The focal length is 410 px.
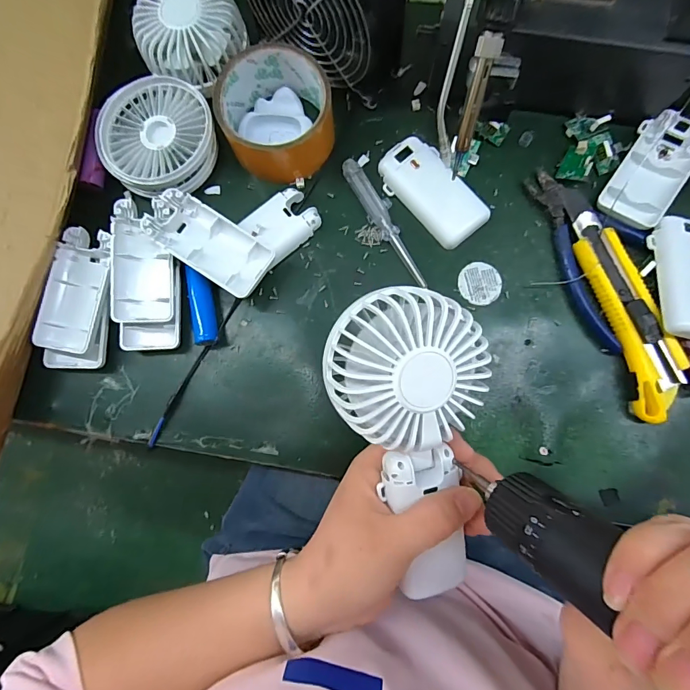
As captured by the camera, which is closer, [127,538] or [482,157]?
[482,157]

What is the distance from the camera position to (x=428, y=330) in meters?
0.200

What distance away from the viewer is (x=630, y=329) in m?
0.295

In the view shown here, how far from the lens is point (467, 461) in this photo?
9.35 inches

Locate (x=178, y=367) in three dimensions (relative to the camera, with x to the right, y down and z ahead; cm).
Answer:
(-13.2, 1.8, 32.4)

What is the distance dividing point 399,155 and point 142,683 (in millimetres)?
402

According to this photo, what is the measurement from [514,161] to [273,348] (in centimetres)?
24.6

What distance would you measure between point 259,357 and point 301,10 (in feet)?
0.832

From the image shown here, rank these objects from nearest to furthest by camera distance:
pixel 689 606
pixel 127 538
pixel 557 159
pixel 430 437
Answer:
pixel 689 606
pixel 430 437
pixel 557 159
pixel 127 538

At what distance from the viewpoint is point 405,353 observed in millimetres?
200

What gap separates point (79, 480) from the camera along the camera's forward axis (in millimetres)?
1043

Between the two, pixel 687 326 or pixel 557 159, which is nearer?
pixel 687 326

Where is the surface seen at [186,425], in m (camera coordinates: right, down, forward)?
(-0.123, 0.062, 0.318)

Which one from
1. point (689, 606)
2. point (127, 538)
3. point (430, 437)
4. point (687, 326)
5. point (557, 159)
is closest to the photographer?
point (689, 606)

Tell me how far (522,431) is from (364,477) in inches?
5.46

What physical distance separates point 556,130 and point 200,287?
0.312 metres

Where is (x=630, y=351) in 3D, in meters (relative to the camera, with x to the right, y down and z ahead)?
(0.206, 0.004, 0.297)

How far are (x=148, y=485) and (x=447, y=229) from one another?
1.010 meters

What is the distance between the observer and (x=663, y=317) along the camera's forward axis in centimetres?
28.5

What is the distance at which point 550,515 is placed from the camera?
168 mm

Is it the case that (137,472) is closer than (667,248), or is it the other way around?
(667,248)

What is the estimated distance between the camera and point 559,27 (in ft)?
0.875

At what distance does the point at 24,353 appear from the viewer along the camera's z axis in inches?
12.09
